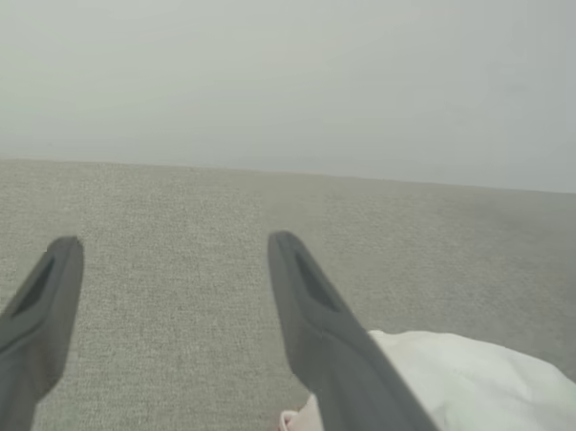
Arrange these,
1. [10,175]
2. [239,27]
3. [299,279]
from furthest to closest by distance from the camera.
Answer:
1. [239,27]
2. [10,175]
3. [299,279]

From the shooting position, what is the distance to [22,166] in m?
0.411

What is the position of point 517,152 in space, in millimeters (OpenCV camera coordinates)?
(340, -97, 776)

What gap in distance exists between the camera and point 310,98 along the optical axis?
63.8cm

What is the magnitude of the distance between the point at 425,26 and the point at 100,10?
40.4cm

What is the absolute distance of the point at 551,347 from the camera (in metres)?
0.321

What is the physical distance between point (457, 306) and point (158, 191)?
24.6cm

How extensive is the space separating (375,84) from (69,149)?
419mm

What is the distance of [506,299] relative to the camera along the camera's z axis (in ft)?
1.162

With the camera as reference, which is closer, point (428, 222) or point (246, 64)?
point (428, 222)

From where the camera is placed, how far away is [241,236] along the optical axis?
35.3 centimetres

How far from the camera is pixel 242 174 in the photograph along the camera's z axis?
463 millimetres

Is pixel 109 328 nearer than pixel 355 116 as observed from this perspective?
Yes

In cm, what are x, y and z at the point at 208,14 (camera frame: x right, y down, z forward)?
(-9.4, -24.0, 54.7)

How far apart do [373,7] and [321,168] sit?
8.66 inches

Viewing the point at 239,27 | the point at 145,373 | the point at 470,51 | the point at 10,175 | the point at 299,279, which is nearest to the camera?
the point at 299,279

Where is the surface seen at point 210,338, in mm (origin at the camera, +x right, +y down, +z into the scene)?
(-44, 69, 261)

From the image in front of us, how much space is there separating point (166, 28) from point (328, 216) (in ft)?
1.035

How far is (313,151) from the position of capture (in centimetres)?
68.3

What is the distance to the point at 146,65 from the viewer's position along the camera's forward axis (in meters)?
0.556

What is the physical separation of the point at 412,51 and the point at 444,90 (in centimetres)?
7.8

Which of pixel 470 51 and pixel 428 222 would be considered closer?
pixel 428 222

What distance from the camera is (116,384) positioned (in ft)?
0.725
